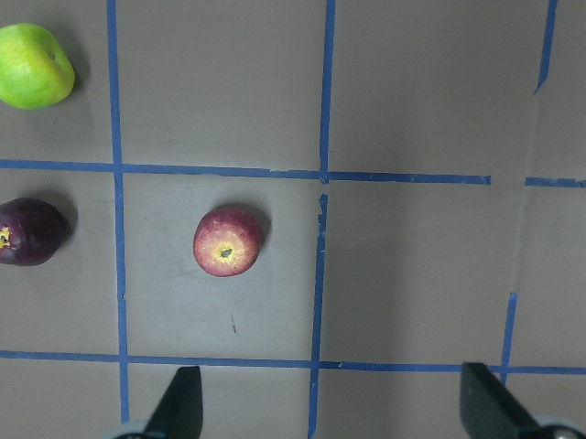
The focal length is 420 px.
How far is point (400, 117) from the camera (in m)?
0.48
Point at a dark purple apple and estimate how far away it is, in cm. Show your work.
Location: (29, 230)
Opposite edges: (35, 198), (35, 265)
Apparent size = 265 - 198 = 67 px
Real size ≈ 7.4 cm
Depth = focal length · real size / apparent size = 420 · 7.4 / 67 = 46.4 cm
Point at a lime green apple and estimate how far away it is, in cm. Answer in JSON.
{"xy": [35, 65], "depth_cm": 40.9}
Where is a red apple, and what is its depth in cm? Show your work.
Location: (227, 241)
Opposite edges: (216, 276), (239, 208)
Apparent size = √((239 - 216)² + (276 - 208)²) = 72 px
Real size ≈ 7.8 cm
Depth = focal length · real size / apparent size = 420 · 7.8 / 72 = 45.5 cm
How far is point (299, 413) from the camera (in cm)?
54.9
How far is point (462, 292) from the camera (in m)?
0.52
